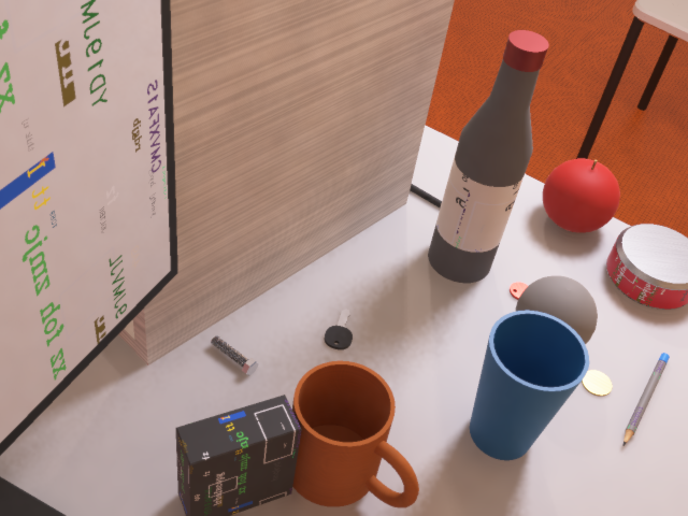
Q: What is the distance between the key at x=339, y=333 and the bottle at x=488, y=167, measured point to point?
A) 0.382 metres B) 0.182 metres
A: B) 0.182 metres
Q: what is distance between the can at x=656, y=267 and the pen at x=645, y=397
A) 0.632 metres B) 0.132 metres C) 0.289 metres
A: B) 0.132 metres
Q: camera to the pen at x=645, y=397 distance pls
A) 0.671 metres B) 1.281 metres C) 0.351 metres D) 2.448 metres
A: A) 0.671 metres
Q: How far does the camera sit from the can at x=656, y=267?
A) 0.742 metres B) 1.354 metres
A: A) 0.742 metres
Q: Depth to the bottle at x=488, y=167, please.
A) 0.654 metres B) 0.331 metres
A: A) 0.654 metres
Q: depth from camera for the key at x=339, y=333
A) 0.684 metres B) 0.237 metres C) 0.139 metres D) 0.403 metres
A: A) 0.684 metres
Q: Compute the depth of the spot at pixel x=172, y=226 in camera coordinates.
A) 0.864 metres B) 0.538 metres C) 0.209 metres D) 0.335 metres
A: B) 0.538 metres
